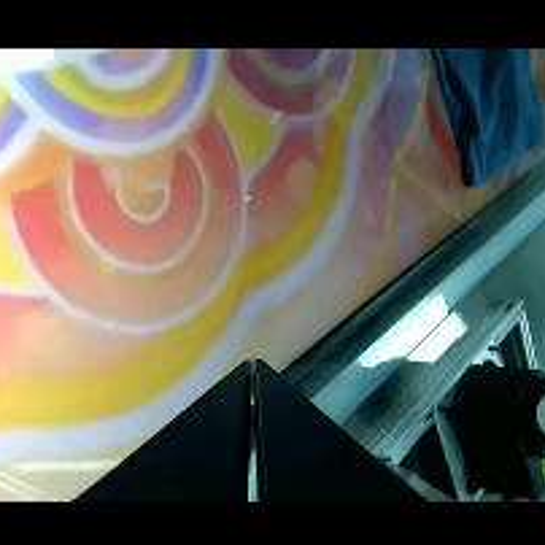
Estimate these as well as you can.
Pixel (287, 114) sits 56.6 centimeters from the camera.
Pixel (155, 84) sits 45.9 centimeters from the camera.
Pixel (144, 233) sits 46.2 centimeters from the camera.
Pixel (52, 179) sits 40.8 centimeters from the camera.
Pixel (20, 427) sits 39.7 centimeters from the camera.
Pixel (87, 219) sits 42.8 centimeters from the camera.
